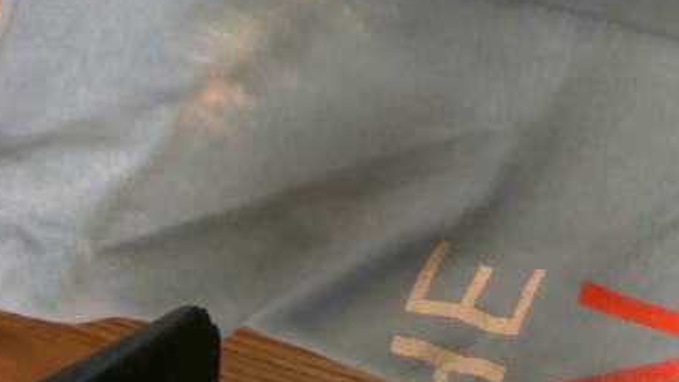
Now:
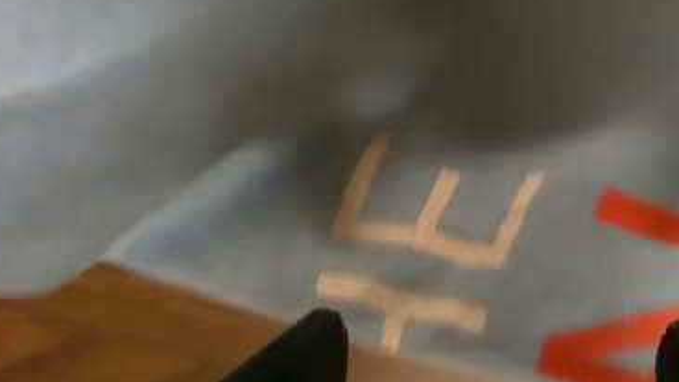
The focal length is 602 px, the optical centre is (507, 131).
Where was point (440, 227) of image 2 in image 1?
[476, 306]
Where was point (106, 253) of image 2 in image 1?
[245, 322]
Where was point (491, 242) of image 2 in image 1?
[510, 317]
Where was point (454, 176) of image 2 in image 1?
[488, 270]
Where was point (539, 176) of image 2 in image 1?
[543, 271]
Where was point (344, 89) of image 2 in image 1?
[423, 212]
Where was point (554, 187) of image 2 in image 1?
[552, 279]
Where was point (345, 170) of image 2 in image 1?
[418, 264]
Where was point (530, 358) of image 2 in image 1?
out of view
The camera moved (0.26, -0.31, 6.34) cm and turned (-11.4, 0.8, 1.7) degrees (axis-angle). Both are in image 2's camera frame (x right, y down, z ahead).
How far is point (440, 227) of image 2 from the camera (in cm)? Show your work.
Same point in image 1: (476, 306)
Lens distortion: small
Corrected for the turn = (476, 306) rotated by (11.4, -0.8, -1.7) degrees = (472, 183)
Shift in y = 183 - 227 = -44 px
Pixels from centre = 183 - 131 = 52 px
Depth = (focal length * move down - pixels from centre * move ahead) / shift = (602 * (-0.31) - 52 * 6.34) / (-44) = (-186.62 - 329.68) / (-44) = -516.3 / (-44) = 11.7 cm
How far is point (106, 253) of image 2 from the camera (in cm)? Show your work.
Same point in image 1: (245, 322)
Lens distortion: small
Corrected for the turn = (245, 322) rotated by (11.4, -0.8, -1.7) degrees = (250, 205)
Shift in x = 250 - 106 = 144 px
Pixels from centre = 250 - 507 = -257 px
Depth = (focal length * move right - pixels from centre * move ahead) / shift = (602 * 0.26 - (-257) * 6.34) / 144 = (156.52 - (-1629.38)) / 144 = 1785.9 / 144 = 12.4 cm
